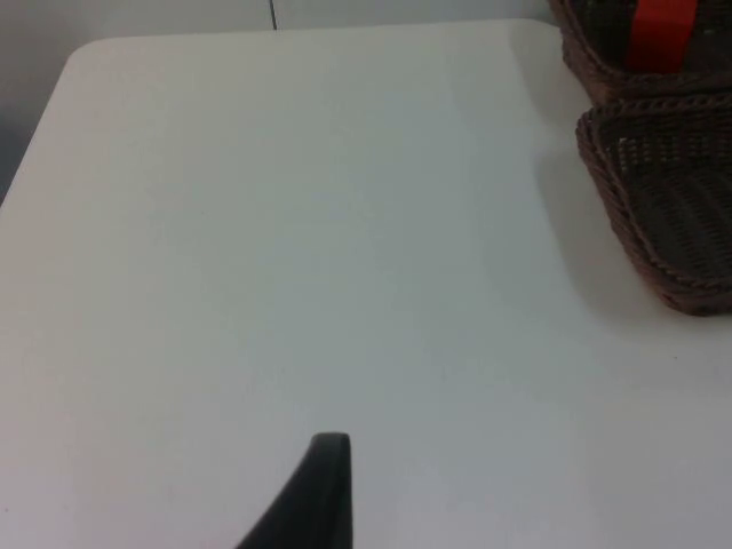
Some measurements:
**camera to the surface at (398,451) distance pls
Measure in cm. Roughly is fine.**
43 centimeters.

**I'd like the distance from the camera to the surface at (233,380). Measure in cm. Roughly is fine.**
47 centimeters.

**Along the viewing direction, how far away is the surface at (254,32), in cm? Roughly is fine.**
75 centimeters.

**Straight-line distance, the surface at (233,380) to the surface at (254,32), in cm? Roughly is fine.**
44 centimeters.

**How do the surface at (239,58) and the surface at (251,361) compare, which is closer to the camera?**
The surface at (251,361).

